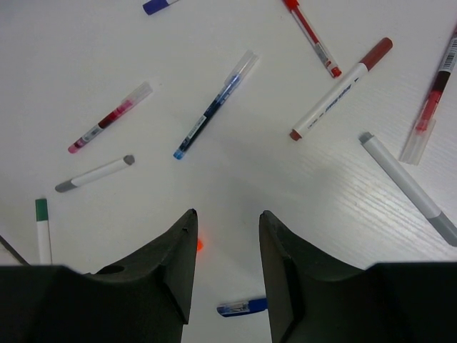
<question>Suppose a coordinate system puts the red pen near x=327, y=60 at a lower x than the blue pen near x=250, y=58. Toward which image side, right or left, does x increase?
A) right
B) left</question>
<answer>B</answer>
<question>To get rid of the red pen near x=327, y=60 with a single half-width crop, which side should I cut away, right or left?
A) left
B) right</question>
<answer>B</answer>
